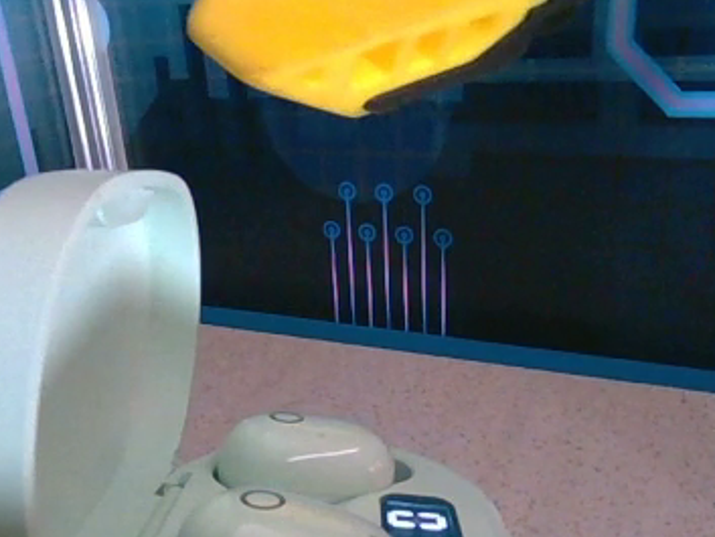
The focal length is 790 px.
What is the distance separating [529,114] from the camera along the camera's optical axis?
2.133ft

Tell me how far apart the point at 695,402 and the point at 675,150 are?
0.190 metres

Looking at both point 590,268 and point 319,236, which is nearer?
point 590,268

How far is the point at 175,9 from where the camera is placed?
0.742 m

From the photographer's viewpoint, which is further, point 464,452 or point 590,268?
point 590,268

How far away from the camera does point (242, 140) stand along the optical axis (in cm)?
76.4

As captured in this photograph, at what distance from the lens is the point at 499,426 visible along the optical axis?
1.924 feet

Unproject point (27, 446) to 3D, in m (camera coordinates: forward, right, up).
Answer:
(0.050, -0.022, -0.012)

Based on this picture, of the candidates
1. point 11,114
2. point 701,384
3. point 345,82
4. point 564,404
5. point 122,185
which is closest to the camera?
point 122,185

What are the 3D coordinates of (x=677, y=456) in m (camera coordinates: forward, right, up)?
(0.537, 0.216, -0.128)

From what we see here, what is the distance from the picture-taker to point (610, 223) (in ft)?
2.147

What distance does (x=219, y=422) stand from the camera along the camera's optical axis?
610 millimetres

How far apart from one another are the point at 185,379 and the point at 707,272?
611mm

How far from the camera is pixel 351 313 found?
783 mm

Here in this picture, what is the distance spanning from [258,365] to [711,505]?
14.89 inches

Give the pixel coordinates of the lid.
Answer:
(55, 396)

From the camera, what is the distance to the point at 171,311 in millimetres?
98

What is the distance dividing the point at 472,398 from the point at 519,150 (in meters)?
0.206
